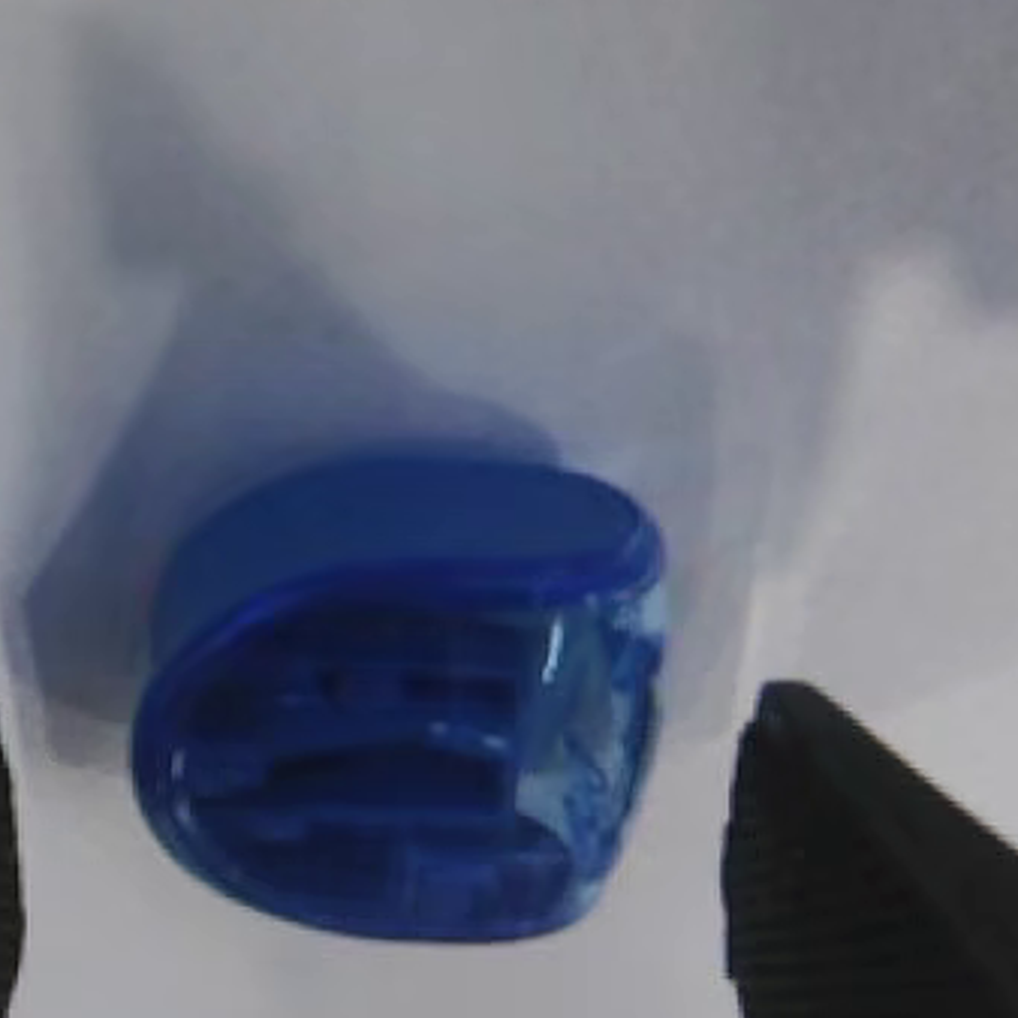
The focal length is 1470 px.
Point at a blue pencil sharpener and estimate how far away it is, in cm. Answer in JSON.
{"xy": [402, 718], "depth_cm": 10.8}
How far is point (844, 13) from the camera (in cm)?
10.1
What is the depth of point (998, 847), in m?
0.091
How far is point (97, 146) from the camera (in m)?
0.103
